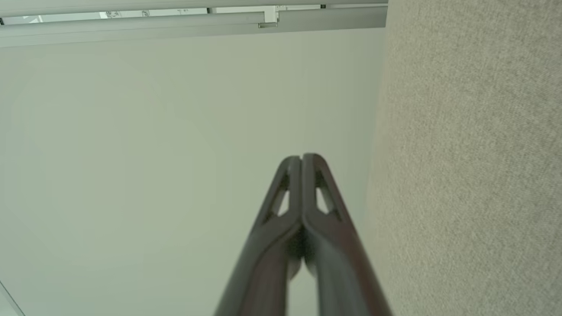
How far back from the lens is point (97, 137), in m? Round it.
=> 0.79
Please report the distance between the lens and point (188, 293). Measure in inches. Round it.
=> 43
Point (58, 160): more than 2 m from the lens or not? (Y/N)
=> N.
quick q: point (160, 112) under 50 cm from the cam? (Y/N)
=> N.
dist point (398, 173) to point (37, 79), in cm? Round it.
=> 69
